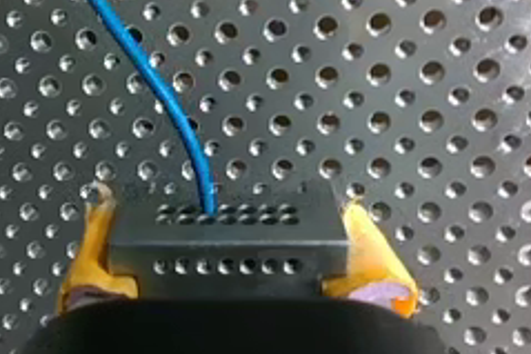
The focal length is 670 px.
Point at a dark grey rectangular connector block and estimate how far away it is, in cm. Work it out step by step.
Pixel: (261, 250)
Endpoints: (109, 249), (346, 237)
Size in the image = sqrt((346 - 109)^2 + (249 - 237)^2) = 237 px
Physical size ≈ 4.3 cm
Distance from the camera = focal length * physical size / size in the image = 670 * 4.3 / 237 = 12.2 cm
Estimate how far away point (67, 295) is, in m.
0.126
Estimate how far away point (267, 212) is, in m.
0.132
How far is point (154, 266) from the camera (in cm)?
12.4
